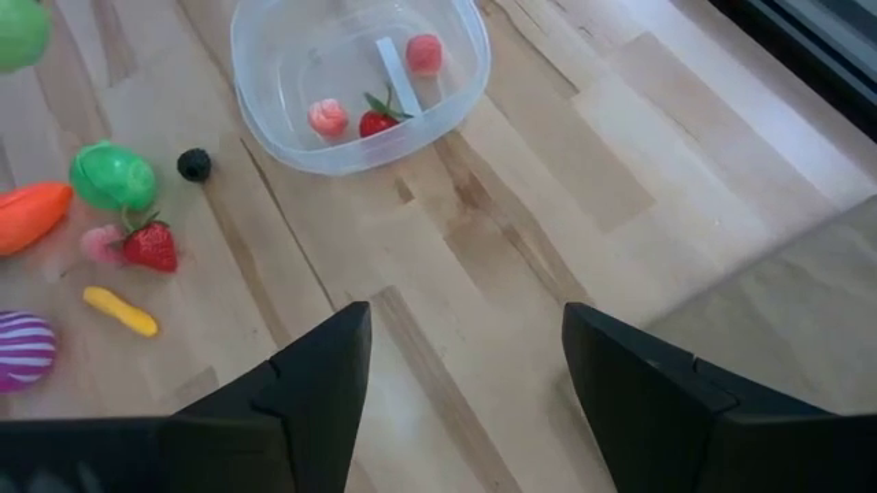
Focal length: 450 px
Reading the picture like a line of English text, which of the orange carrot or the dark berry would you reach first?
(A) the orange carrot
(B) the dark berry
A
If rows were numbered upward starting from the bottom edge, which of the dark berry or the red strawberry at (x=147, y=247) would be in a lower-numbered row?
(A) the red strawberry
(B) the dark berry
A
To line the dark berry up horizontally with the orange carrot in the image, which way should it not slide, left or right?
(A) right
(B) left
A
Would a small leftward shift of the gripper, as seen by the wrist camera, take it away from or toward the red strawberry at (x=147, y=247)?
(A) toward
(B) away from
A
